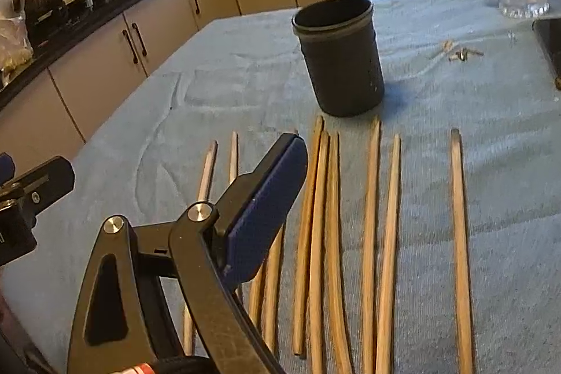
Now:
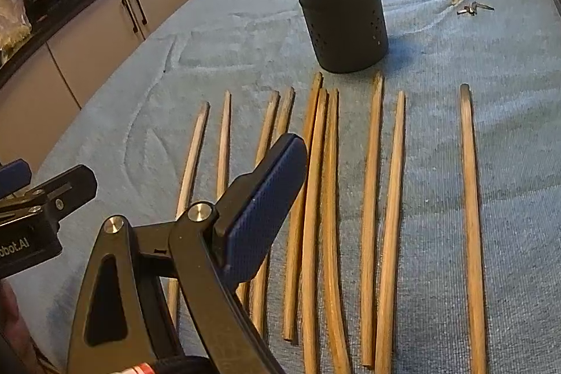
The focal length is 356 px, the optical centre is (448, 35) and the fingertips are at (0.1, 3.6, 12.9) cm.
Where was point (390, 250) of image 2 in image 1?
[388, 275]
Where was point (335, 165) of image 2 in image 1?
[337, 202]
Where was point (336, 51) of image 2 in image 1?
[336, 96]
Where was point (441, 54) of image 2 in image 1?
[433, 99]
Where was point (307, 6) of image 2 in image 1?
[308, 55]
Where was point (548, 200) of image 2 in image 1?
[530, 231]
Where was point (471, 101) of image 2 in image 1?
[461, 143]
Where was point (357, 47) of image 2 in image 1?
[355, 93]
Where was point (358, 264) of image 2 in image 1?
[359, 288]
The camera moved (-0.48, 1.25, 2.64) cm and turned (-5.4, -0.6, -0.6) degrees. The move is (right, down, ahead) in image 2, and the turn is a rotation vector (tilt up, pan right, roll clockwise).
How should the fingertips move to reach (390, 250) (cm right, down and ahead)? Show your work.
Match in image 1: (388, 275)
Lens distortion: too large to triangulate
Estimated depth: about 16.7 cm
Right of the camera: about -3.2 cm
Down from the camera: about 11.7 cm
Offset = (right, down, depth) - fingertips = (-3.2, 11.7, 16.7) - (0.1, 3.6, 12.9) = (-3.3, 8.1, 3.8) cm
Between the fingers? no
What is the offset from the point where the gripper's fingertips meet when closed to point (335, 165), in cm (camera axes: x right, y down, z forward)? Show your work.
Match in image 1: (337, 202)
Lens distortion: too large to triangulate
Estimated depth: about 22.5 cm
Right of the camera: about -7.8 cm
Down from the camera: about 9.0 cm
Offset = (right, down, depth) - fingertips = (-7.8, 9.0, 22.5) - (0.1, 3.6, 12.9) = (-7.9, 5.4, 9.6) cm
Between the fingers? no
